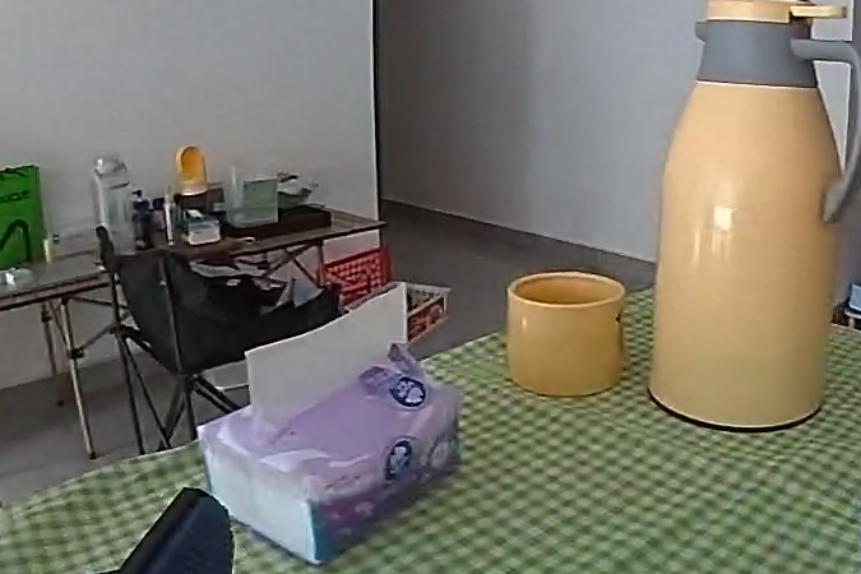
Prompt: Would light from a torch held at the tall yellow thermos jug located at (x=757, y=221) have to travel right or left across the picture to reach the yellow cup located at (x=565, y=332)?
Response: Left.

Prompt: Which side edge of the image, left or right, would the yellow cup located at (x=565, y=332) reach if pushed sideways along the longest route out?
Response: Left.

